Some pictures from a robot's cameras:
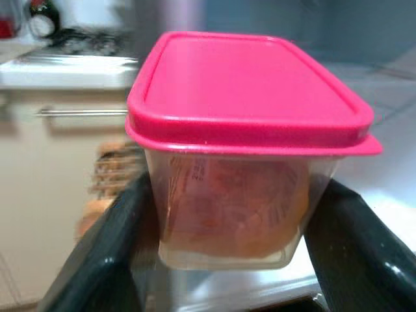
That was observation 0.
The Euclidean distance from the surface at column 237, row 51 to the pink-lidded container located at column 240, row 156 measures 67 millimeters.
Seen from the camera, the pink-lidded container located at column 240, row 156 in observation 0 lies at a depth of 61 millimeters.
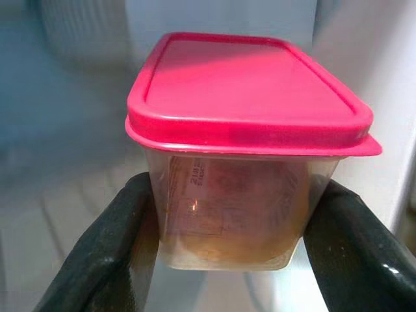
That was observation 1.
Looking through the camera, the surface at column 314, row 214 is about 85 millimeters away.
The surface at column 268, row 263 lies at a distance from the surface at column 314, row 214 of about 28 millimeters.
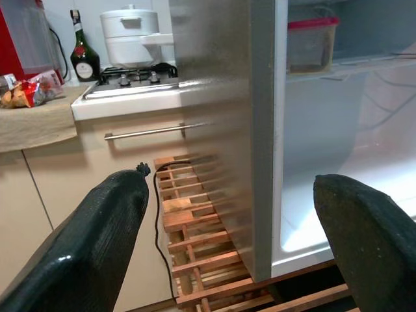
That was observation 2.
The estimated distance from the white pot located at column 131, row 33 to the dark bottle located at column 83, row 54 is 226 millimeters.
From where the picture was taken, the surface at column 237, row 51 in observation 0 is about 112 millimeters away.
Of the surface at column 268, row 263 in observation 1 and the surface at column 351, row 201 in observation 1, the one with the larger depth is the surface at column 268, row 263 in observation 1.
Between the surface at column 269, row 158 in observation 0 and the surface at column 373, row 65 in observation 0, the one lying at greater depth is the surface at column 373, row 65 in observation 0.
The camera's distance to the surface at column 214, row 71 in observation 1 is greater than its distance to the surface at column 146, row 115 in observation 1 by 32 millimeters.
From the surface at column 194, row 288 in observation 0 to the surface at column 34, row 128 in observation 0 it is 497 millimeters.
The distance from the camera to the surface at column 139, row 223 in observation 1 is 67 millimeters.
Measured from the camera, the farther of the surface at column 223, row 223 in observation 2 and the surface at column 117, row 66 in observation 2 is the surface at column 117, row 66 in observation 2.
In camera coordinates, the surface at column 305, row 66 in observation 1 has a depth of 100 millimeters.
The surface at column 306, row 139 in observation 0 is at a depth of 61 millimeters.
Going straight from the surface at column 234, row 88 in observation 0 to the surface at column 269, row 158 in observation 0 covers 30 millimeters.
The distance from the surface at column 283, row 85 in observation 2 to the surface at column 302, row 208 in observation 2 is 219 millimeters.
